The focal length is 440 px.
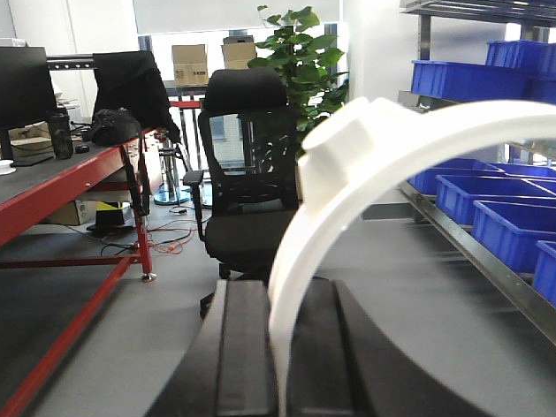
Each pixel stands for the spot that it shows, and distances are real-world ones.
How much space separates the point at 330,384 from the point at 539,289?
5.425 feet

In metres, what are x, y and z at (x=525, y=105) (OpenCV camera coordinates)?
(0.046, -0.019, 0.081)

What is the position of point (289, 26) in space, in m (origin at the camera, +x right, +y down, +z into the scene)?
(0.084, -1.342, 3.203)

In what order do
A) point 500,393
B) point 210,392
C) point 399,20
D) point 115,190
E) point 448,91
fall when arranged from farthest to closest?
point 399,20 → point 115,190 → point 448,91 → point 500,393 → point 210,392

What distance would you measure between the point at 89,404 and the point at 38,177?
828mm

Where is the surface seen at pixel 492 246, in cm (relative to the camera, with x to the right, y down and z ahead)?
(84.3, 15.1, 173.9)

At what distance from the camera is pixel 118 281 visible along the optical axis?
2.427m

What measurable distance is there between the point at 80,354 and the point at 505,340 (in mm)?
1702

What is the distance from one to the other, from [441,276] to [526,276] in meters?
0.666

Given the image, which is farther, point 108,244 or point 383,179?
point 108,244

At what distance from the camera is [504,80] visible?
209.1cm

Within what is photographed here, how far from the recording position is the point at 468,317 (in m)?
1.913

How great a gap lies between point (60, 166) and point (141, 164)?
21.80 inches

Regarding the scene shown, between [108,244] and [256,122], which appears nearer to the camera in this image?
[256,122]

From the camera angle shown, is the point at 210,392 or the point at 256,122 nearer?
the point at 210,392

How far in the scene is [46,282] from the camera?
2.433 meters

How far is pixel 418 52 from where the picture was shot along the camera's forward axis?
265.4cm

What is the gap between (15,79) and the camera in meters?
1.813

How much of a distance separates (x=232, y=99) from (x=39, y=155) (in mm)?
912

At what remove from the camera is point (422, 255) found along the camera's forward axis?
248.8 centimetres

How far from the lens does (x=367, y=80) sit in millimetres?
2759

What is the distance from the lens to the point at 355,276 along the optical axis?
2305 mm

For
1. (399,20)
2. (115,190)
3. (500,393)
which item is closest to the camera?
(500,393)
